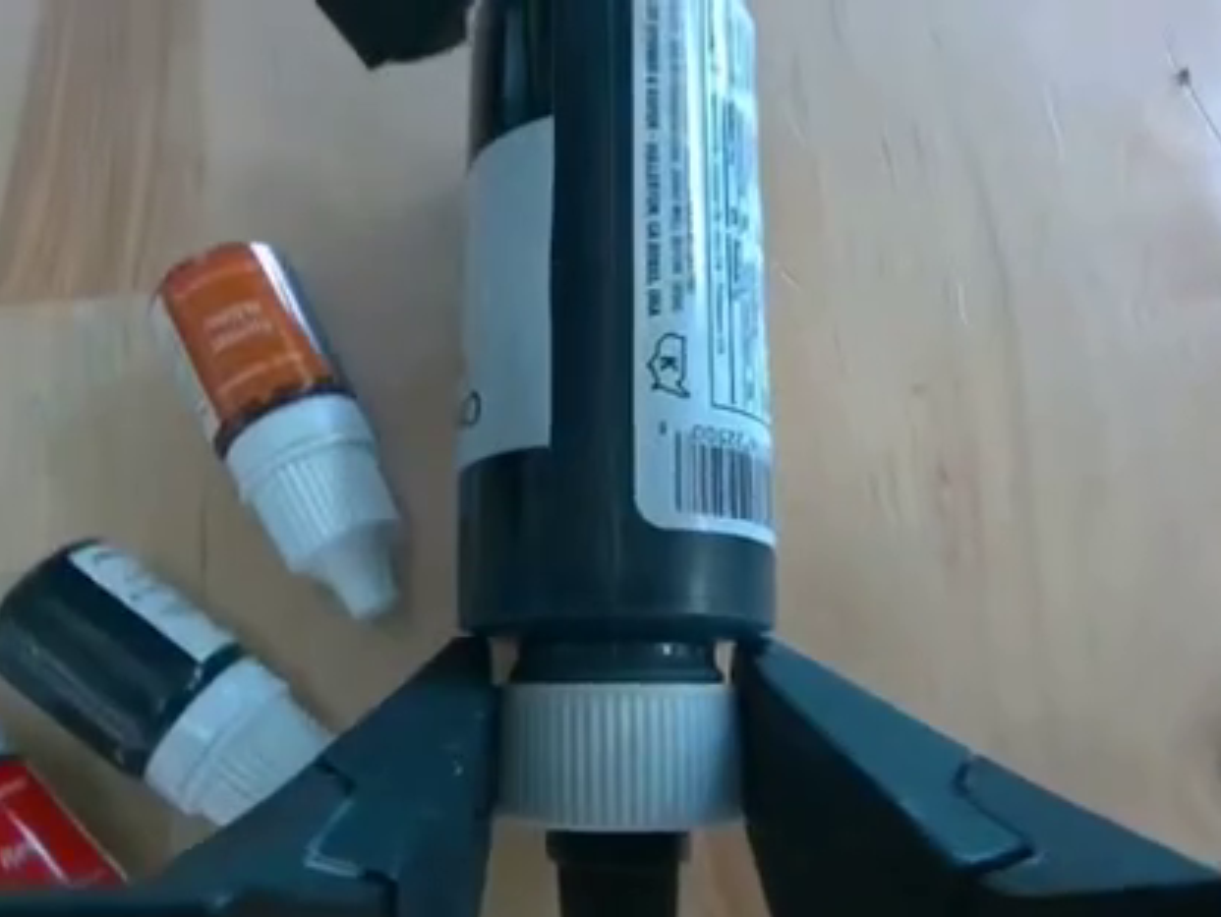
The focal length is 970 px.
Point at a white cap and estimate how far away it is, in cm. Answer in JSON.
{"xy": [246, 738], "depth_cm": 10.4}
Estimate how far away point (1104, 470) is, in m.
0.13
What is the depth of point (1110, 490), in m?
0.13
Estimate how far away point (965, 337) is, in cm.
13.4
